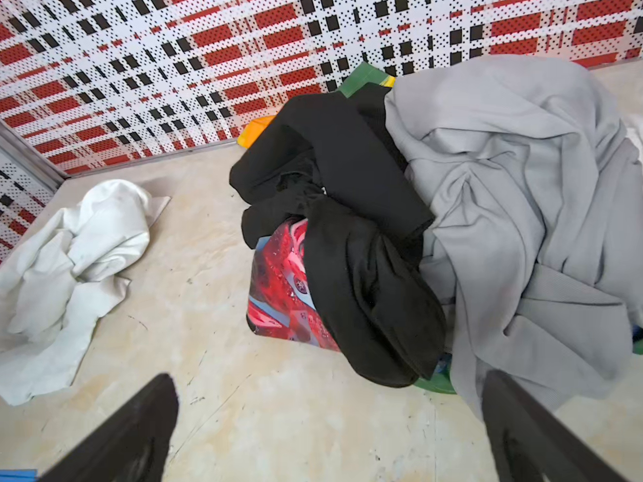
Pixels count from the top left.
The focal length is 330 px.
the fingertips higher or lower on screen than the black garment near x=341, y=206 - lower
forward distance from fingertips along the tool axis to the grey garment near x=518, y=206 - 6.4 in
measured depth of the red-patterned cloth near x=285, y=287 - 12.1 in
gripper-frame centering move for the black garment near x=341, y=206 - right 0.4 in, then down 1.7 in
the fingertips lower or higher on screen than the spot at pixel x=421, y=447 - higher
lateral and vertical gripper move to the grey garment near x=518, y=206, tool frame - right 5.7 in, then down 1.0 in
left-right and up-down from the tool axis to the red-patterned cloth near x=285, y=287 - left 1.6 in, then down 4.5 in
